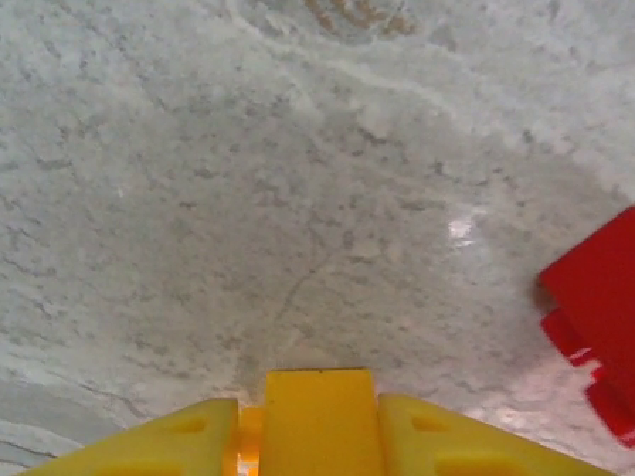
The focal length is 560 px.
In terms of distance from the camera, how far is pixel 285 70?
7.8 cm

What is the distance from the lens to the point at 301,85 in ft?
0.258

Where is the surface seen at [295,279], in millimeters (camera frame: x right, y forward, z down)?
(-4, 94, 7)

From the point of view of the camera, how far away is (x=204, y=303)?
0.096m

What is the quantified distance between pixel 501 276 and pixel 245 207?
1.75 inches

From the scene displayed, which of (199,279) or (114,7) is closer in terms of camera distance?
(114,7)

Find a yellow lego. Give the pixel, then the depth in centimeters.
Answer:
[321, 473], 7.9 centimeters

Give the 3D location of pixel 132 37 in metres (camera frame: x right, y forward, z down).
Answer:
(-0.025, 0.074, -0.027)

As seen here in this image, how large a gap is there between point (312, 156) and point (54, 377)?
0.212 ft

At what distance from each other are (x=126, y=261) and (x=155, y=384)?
0.089 feet

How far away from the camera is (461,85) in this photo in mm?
80

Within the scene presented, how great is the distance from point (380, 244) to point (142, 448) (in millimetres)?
47

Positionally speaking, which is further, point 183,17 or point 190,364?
point 190,364

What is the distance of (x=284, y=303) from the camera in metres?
0.097

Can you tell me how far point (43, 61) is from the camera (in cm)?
7.5

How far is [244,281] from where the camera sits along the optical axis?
94mm

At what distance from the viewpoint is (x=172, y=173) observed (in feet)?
0.276
